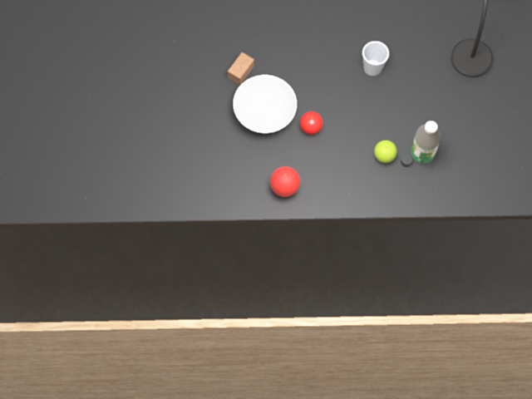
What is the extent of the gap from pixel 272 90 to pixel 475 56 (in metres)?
0.57

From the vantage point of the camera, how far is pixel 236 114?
3546 millimetres

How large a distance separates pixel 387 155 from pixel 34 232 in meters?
1.35

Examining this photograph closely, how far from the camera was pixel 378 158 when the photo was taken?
353.0 centimetres

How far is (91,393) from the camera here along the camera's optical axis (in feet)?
12.76

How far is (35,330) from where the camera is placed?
10.624 feet

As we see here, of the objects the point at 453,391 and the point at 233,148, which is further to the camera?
the point at 453,391

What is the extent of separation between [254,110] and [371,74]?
13.28 inches

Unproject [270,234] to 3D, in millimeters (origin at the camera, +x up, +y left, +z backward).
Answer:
(-115, -15, -4321)

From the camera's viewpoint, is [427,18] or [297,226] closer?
[427,18]

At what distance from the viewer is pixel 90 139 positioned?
357.1 cm

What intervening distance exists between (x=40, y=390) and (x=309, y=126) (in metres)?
1.10

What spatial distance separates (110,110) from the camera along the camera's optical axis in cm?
360.3

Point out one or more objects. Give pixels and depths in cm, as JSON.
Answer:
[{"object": "cup", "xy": [374, 57], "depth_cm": 365.4}, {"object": "bowl", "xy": [264, 104], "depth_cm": 361.2}]

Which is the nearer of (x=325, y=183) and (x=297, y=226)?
(x=325, y=183)

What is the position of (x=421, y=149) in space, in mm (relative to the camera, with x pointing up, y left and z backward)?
(131, -403, -3469)

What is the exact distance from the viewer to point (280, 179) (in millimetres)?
3463

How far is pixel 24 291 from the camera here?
4.24 meters
